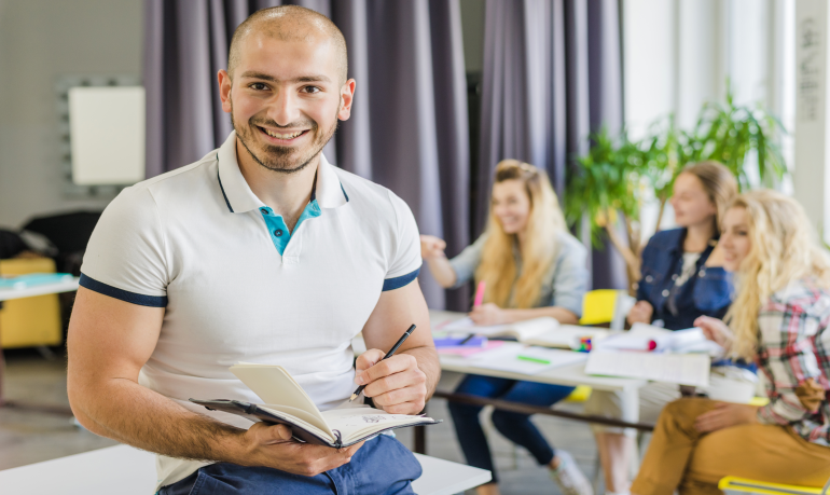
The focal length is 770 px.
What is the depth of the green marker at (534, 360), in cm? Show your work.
Edges: (517, 356), (550, 363)
True size parallel to the image plane: about 9.9 cm
Size in the image = sqrt((550 - 517)^2 + (363 - 356)^2) = 34 px
Depth = focal length * true size / size in the image = 770 * 9.9 / 34 = 224.2 cm
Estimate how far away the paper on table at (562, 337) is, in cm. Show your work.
Edges: (523, 341), (611, 331)
True size parallel to the image plane: about 28.7 cm
Size in the image = sqrt((611 - 523)^2 + (341 - 331)^2) = 89 px
Depth = focal length * true size / size in the image = 770 * 28.7 / 89 = 248.3 cm
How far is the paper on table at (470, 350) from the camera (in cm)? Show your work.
Edges: (437, 353), (504, 343)
True size parallel to the image plane: about 20.5 cm
Size in the image = sqrt((504 - 437)^2 + (353 - 343)^2) = 68 px
Depth = focal length * true size / size in the image = 770 * 20.5 / 68 = 232.1 cm
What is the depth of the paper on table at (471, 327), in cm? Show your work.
Edges: (443, 326), (504, 333)
True size parallel to the image plane: about 20.8 cm
Size in the image = sqrt((504 - 443)^2 + (333 - 326)^2) = 61 px
Depth = focal length * true size / size in the image = 770 * 20.8 / 61 = 262.6 cm
